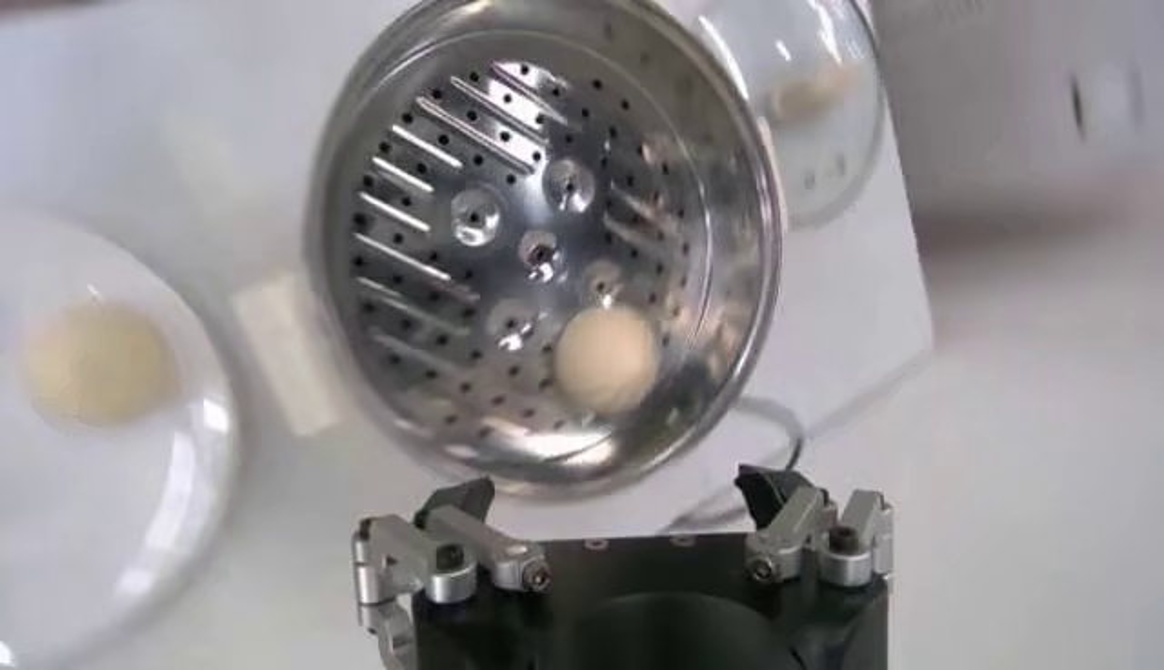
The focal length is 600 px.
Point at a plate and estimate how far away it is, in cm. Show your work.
Position in the image: (115, 494)
Edges: (119, 248), (119, 632)
Size in the image = 632 - 248 = 384 px
Actual size ~ 28.9 cm
Depth = focal length * actual size / size in the image = 600 * 28.9 / 384 = 45.2 cm
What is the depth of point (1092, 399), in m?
0.632
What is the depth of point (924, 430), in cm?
66.9
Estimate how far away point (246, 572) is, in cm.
48.5
